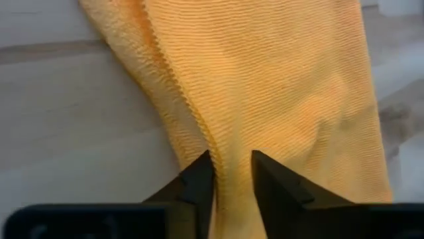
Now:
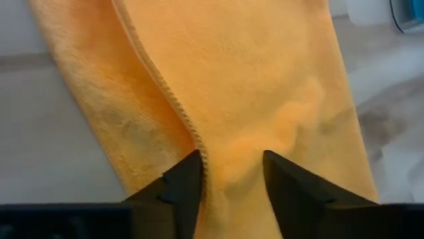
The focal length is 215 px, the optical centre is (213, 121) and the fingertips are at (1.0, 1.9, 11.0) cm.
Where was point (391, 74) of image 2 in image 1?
[417, 69]
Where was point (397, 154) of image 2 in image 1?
[414, 151]
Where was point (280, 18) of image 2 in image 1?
[308, 8]
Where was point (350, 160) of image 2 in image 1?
[366, 157]
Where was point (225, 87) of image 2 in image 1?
[249, 81]
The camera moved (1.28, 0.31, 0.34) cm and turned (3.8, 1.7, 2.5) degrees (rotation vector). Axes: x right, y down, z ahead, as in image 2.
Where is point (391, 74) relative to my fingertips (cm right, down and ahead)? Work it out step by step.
Same point in image 1: (417, 69)
Lens distortion: small
Corrected for the turn = (417, 69) rotated by (-3.8, -1.7, -2.5) degrees = (400, 77)
Parallax in x = 400 - 391 = 9 px, too small to triangulate
Estimated depth ≈ 25.1 cm
Right of the camera ≈ 21.0 cm
Down from the camera ≈ -5.5 cm
From the fingertips = (right, down, depth) - fingertips = (21.0, -5.5, 25.1) - (1.0, 1.9, 11.0) = (20.0, -7.4, 14.1) cm
Between the fingers? no
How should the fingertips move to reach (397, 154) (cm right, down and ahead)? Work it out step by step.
Same point in image 1: (414, 151)
Lens distortion: small
Corrected for the turn = (414, 151) rotated by (-3.8, -1.7, -2.5) degrees = (406, 156)
Parallax in x = 406 - 397 = 9 px, too small to triangulate
Estimated depth ≈ 24.5 cm
Right of the camera ≈ 21.2 cm
Down from the camera ≈ 3.8 cm
From the fingertips = (right, down, depth) - fingertips = (21.2, 3.8, 24.5) - (1.0, 1.9, 11.0) = (20.2, 1.9, 13.5) cm
Between the fingers? no
